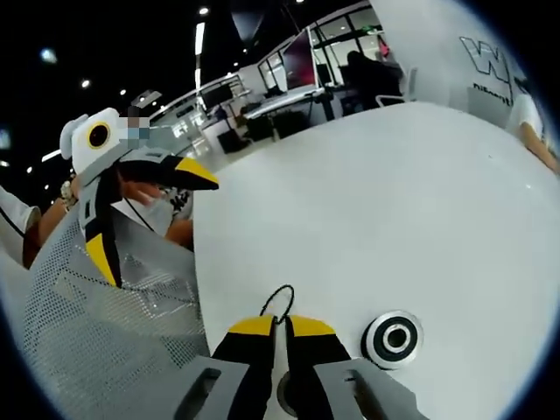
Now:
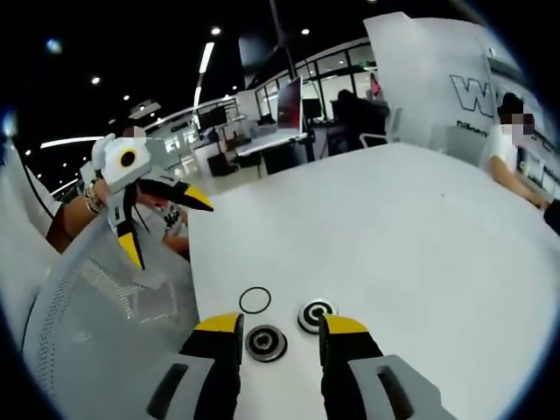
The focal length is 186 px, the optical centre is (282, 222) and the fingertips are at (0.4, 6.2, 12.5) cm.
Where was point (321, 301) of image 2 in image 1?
[400, 316]
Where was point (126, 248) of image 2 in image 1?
[93, 256]
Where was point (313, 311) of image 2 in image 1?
[391, 333]
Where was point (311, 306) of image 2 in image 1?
[387, 325]
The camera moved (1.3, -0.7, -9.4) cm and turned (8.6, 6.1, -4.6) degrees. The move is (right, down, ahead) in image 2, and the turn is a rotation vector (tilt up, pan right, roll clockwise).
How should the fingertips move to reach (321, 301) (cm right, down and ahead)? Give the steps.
In image 1: (400, 316)
Lens distortion: too large to triangulate
Depth by eye: about 18.7 cm
Right of the camera: about 4.3 cm
Down from the camera: about 8.7 cm
Offset = (right, down, depth) - fingertips = (4.3, 8.7, 18.7) - (0.4, 6.2, 12.5) = (3.9, 2.5, 6.2) cm
Between the fingers? no
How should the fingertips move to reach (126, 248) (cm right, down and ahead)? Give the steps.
In image 1: (93, 256)
Lens distortion: too large to triangulate
Depth by eye: about 16.0 cm
Right of the camera: about -18.4 cm
Down from the camera: about 3.1 cm
Offset = (right, down, depth) - fingertips = (-18.4, 3.1, 16.0) - (0.4, 6.2, 12.5) = (-18.8, -3.1, 3.5) cm
Between the fingers? no
